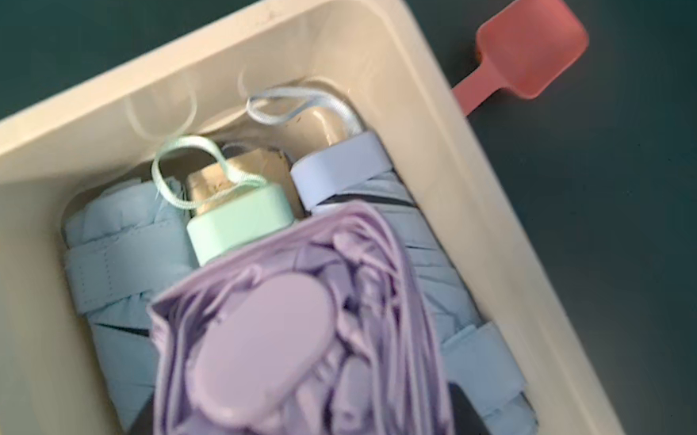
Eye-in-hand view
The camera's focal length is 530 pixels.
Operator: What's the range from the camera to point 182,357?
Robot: 7.8 centimeters
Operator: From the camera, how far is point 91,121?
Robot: 21.4 centimeters
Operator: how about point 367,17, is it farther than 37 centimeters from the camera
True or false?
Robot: false
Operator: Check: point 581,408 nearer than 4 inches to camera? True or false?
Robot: false
